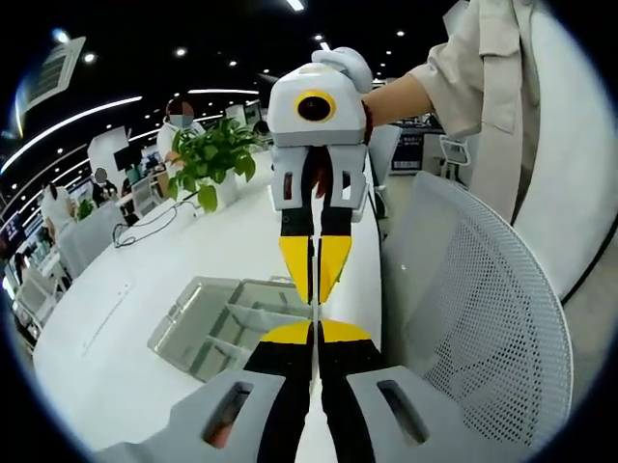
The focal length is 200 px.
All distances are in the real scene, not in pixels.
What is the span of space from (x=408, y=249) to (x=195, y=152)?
2.167ft

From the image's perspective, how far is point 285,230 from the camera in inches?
5.72

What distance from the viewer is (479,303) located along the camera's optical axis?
12.7 cm

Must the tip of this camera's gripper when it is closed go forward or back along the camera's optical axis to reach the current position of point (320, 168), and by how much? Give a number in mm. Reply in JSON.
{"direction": "forward", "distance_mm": 68}

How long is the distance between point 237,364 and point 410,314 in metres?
0.227

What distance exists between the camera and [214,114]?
15.069 ft

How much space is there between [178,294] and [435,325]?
42.6 centimetres

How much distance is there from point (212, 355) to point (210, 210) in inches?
20.57

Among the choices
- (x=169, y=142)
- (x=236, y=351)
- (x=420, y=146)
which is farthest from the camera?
(x=420, y=146)

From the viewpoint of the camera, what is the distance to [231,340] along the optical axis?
0.231m

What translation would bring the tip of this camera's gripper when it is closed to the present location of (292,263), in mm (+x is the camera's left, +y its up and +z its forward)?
(19, 36, 22)

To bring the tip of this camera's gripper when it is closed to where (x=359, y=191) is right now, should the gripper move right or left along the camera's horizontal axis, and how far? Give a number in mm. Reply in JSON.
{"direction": "right", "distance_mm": 31}

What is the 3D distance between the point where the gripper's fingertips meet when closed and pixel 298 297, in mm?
151

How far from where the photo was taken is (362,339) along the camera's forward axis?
82mm

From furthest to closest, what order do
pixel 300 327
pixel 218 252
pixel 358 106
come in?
pixel 218 252 → pixel 358 106 → pixel 300 327

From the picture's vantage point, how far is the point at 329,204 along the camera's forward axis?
0.482 feet

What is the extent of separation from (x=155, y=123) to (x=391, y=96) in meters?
6.456

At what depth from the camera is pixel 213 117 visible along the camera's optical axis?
459.2 cm

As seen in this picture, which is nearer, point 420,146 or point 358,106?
point 358,106

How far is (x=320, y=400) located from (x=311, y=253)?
0.165 meters

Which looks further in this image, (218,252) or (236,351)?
(218,252)

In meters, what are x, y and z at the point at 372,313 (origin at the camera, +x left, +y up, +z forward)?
(-0.078, -0.111, 0.250)

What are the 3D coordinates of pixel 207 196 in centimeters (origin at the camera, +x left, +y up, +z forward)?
(34.5, 11.2, 58.7)

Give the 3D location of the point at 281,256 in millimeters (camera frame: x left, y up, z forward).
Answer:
(63, -49, 391)

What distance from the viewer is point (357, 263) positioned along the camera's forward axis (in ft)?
1.117

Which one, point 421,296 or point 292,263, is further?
point 421,296

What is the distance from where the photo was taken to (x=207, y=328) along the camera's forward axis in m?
0.226
